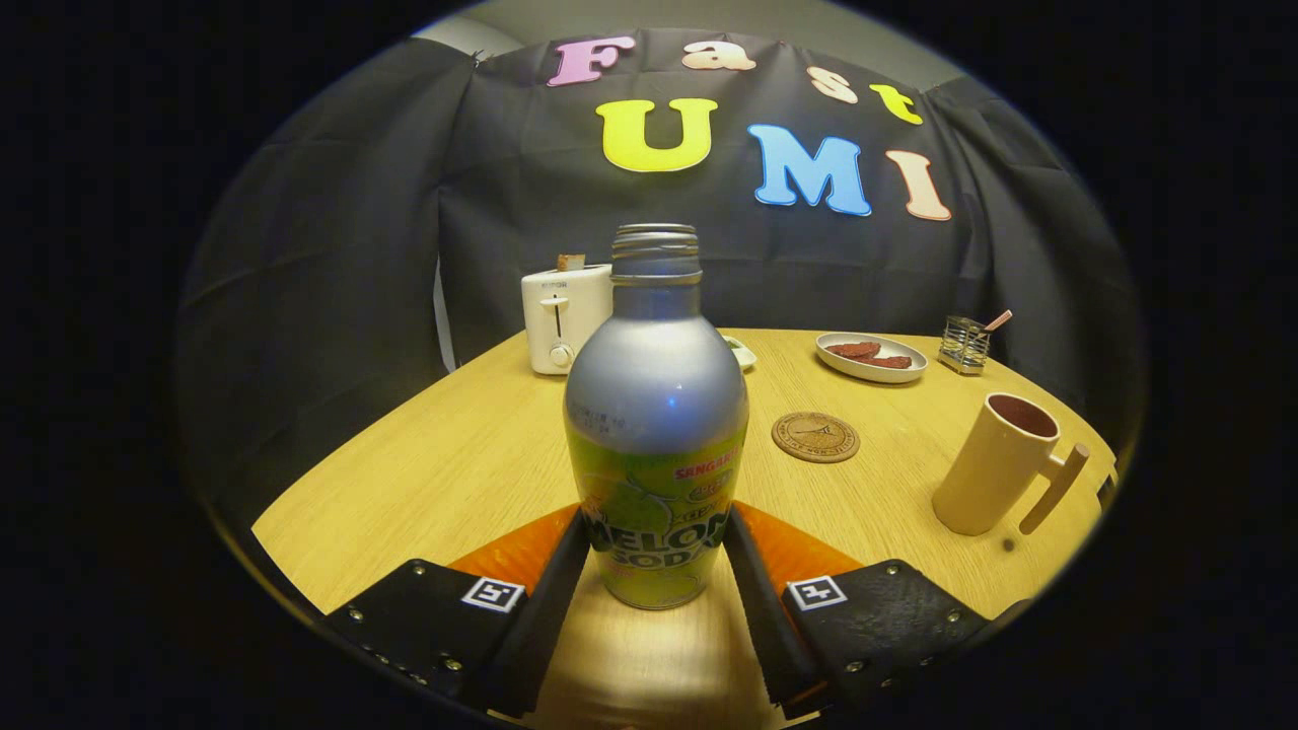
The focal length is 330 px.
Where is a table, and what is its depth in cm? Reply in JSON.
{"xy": [445, 457], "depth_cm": 27.1}
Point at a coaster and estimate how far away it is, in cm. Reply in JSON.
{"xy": [815, 436], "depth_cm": 30.2}
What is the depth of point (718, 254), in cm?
69.6
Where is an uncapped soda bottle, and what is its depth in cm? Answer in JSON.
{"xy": [657, 427], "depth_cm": 8.5}
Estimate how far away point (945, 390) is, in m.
0.36
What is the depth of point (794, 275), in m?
0.71
